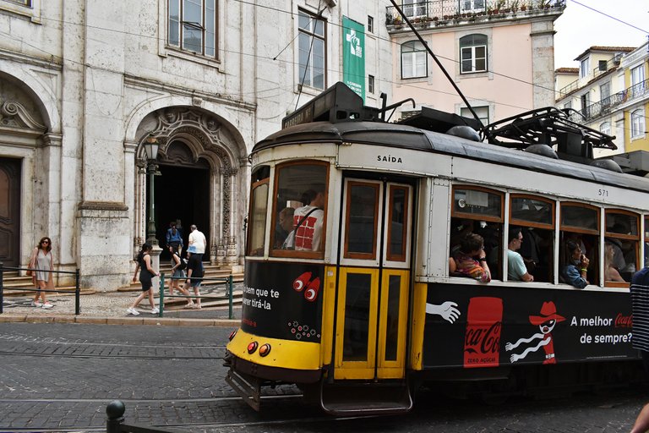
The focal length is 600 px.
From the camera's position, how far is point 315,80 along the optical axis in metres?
22.3

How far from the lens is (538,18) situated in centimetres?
2642

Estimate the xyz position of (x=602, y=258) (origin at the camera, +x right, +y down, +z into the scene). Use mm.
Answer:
(3272, 493, 7039)

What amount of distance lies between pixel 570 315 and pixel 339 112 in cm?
345

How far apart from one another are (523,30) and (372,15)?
22.6 feet

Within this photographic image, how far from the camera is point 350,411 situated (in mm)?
5078

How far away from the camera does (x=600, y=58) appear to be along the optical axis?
50812 millimetres

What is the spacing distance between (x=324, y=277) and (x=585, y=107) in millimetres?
49456

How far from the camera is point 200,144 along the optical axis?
18984 mm

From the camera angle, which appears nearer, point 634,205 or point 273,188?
point 273,188

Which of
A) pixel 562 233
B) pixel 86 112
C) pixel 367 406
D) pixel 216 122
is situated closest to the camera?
pixel 367 406

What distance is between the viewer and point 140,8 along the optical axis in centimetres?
1722

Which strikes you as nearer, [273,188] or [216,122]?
[273,188]

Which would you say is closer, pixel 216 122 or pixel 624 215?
pixel 624 215

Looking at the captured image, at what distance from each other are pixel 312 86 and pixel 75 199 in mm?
9784

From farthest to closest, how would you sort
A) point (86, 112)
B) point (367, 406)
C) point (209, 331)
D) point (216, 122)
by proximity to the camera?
point (216, 122) > point (86, 112) > point (209, 331) > point (367, 406)

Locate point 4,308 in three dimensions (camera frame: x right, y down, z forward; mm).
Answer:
(-6686, 1917, 12484)

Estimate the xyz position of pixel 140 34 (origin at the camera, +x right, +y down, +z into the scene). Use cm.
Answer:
(-527, -522, 1712)

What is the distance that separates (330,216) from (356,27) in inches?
790

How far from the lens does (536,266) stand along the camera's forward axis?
21.4 feet

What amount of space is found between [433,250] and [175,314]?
860 centimetres

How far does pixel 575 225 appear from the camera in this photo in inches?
268

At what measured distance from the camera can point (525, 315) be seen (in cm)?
627
